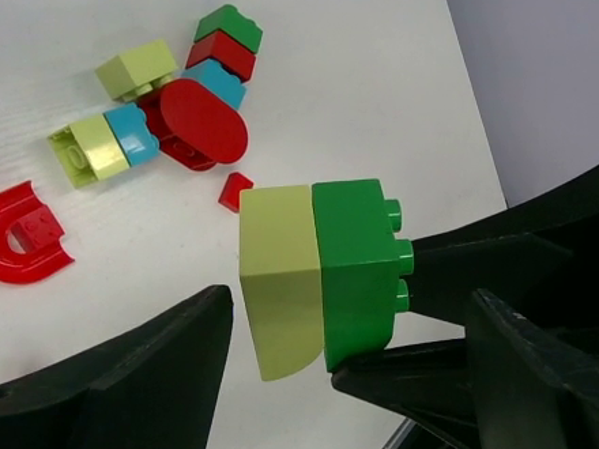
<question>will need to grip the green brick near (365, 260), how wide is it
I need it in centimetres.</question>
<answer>Something like 2.3 centimetres.</answer>
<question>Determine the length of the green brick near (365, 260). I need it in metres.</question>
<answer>Roughly 0.047 metres.</answer>
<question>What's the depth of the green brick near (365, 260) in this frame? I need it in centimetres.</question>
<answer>Roughly 12.7 centimetres.</answer>
